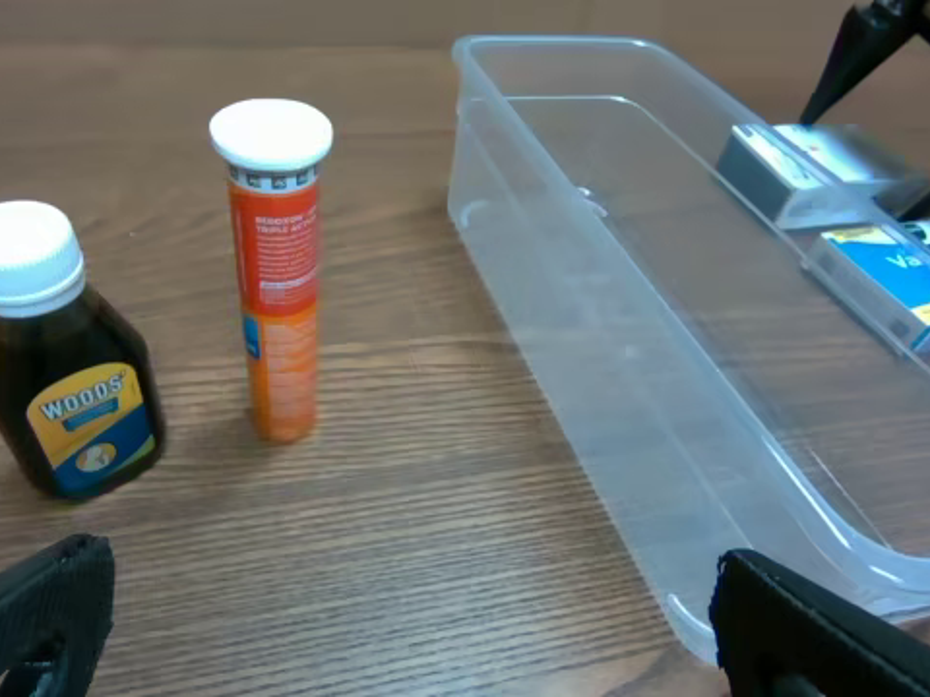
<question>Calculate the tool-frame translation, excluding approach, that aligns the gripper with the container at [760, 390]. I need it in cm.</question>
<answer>Right 17.7 centimeters / down 8.5 centimeters.</answer>
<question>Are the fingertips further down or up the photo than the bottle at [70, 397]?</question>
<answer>Down.</answer>
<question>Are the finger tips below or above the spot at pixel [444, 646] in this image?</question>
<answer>Above.</answer>
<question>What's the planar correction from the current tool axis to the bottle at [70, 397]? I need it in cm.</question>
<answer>Left 10.8 centimeters / down 2.9 centimeters.</answer>
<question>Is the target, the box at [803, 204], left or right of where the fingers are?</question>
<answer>Right.</answer>
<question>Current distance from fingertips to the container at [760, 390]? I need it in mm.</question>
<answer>285 millimeters.</answer>
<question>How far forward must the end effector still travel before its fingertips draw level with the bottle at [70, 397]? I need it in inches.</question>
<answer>4.0 inches.</answer>
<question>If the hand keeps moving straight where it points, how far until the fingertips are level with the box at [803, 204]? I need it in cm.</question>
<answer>22.6 centimeters.</answer>
